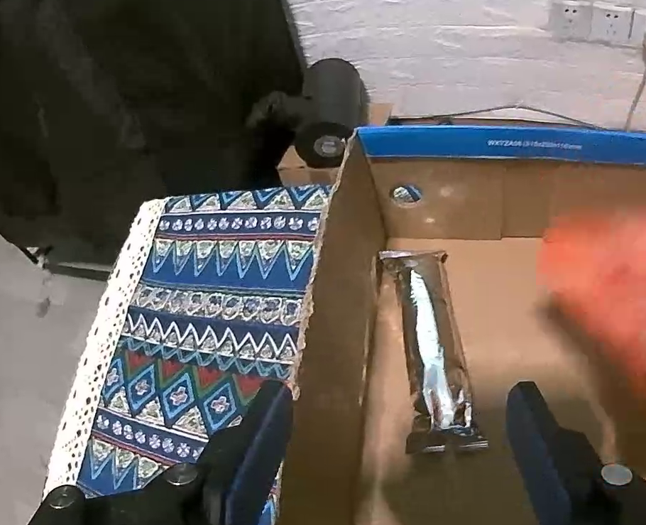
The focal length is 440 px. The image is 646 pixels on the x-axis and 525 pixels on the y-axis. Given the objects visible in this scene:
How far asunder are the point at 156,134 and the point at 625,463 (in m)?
0.583

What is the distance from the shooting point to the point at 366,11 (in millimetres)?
744

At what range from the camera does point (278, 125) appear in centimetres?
76.3

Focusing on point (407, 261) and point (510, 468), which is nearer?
point (510, 468)

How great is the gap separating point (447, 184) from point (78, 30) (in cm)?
40.1

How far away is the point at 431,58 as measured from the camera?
0.799 metres

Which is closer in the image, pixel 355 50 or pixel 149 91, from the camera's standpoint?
pixel 149 91

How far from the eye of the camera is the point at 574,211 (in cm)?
27.0

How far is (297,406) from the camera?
0.178m

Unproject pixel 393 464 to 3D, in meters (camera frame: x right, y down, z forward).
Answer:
(0.040, 0.126, 0.248)

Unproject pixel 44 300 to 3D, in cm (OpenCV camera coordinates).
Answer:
(-76.5, 9.3, 100.7)

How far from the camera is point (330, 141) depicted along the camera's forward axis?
2.479ft

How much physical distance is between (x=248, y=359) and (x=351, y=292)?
0.116 metres

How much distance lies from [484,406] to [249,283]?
0.210 meters

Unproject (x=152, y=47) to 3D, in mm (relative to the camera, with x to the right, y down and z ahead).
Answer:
(-220, -260, 464)

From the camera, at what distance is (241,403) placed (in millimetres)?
307

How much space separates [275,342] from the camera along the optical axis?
0.328 meters

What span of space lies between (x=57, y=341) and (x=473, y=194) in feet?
3.371

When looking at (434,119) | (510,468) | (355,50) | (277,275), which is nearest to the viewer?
(510,468)

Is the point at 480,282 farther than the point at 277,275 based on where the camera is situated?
No

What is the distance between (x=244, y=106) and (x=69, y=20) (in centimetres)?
37.8

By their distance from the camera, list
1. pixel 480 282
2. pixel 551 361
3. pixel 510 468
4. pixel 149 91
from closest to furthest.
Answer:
pixel 510 468 → pixel 551 361 → pixel 480 282 → pixel 149 91

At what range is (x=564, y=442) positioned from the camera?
0.076m
